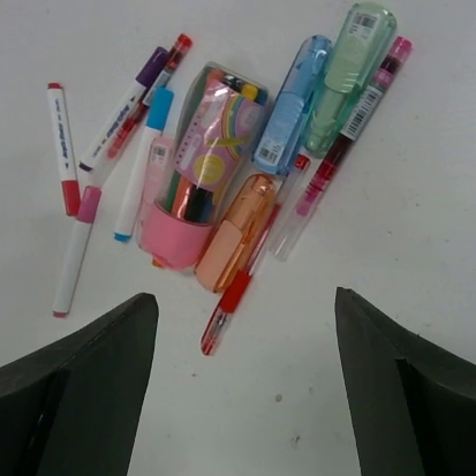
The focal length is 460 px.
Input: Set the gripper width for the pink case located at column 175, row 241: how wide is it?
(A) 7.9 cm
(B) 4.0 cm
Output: (B)
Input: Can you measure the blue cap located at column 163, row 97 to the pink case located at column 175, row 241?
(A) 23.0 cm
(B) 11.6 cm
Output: (B)
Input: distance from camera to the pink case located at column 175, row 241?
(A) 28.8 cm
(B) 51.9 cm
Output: (A)
